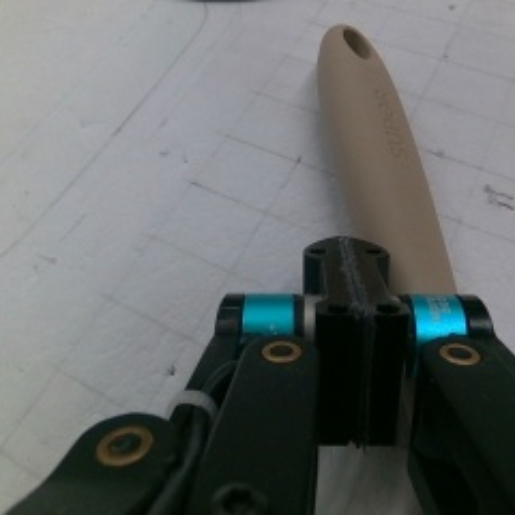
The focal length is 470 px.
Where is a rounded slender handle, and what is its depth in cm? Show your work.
Position in the image: (376, 155)
Endpoints: (340, 177), (416, 152)
Size in pixels = sqrt((416 - 340)**2 + (177 - 152)**2) = 80 px
Physical size ~ 1.9 cm
Depth = focal length * physical size / size in pixels = 470 * 1.9 / 80 = 11.2 cm
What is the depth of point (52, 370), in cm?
10.8
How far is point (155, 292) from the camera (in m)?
0.117
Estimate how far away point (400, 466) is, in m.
0.088
